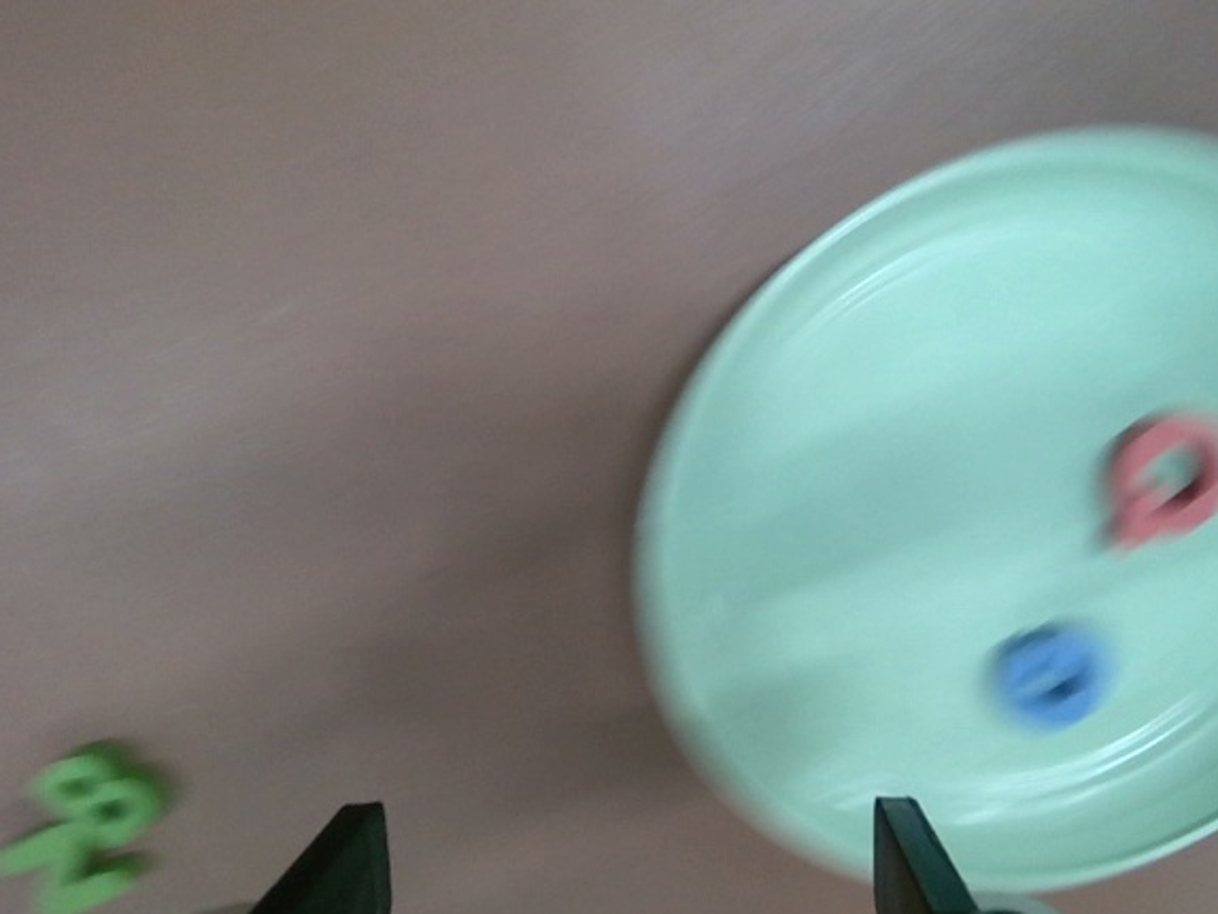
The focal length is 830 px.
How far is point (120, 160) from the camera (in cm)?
20.0
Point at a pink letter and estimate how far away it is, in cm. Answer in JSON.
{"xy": [1165, 477], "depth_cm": 21.9}
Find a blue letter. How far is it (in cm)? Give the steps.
Position in the image: (1051, 672)
Edges: (993, 696), (1108, 658)
Size in pixels = sqrt((1108 - 993)**2 + (696 - 658)**2) = 121 px
True size ~ 3.4 cm
Depth = focal length * true size / size in pixels = 830 * 3.4 / 121 = 23.3 cm
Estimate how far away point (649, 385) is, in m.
0.217
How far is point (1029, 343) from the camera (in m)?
0.210
